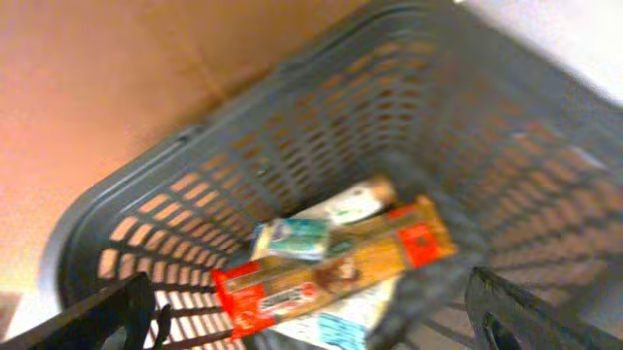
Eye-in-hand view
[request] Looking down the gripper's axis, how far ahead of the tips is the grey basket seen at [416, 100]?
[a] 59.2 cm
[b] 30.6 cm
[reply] b
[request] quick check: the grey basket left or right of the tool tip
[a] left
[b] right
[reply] b
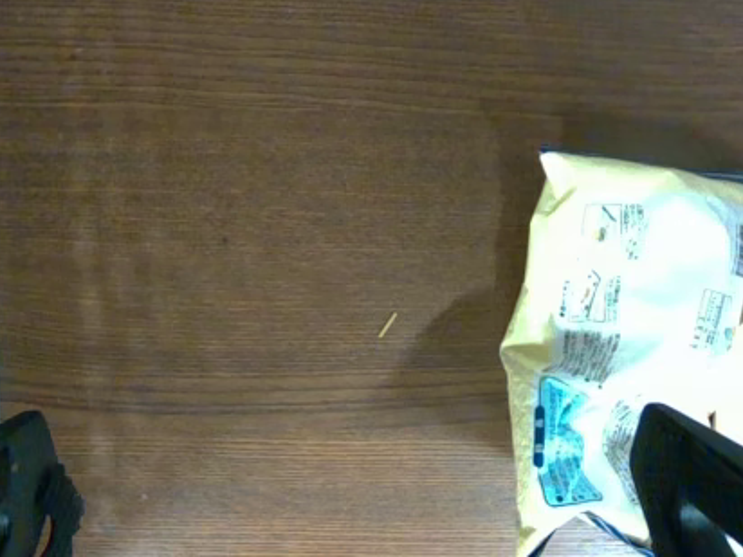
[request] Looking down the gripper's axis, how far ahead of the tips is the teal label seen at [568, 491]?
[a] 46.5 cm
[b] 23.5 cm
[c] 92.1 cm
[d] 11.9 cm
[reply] d
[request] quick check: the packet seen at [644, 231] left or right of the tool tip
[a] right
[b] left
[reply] a
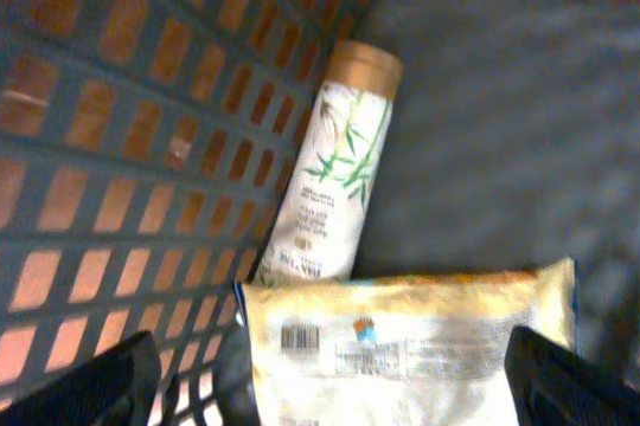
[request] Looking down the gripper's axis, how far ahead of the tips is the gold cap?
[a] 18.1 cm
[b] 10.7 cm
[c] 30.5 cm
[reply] a
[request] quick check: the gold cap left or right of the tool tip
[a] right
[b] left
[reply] a
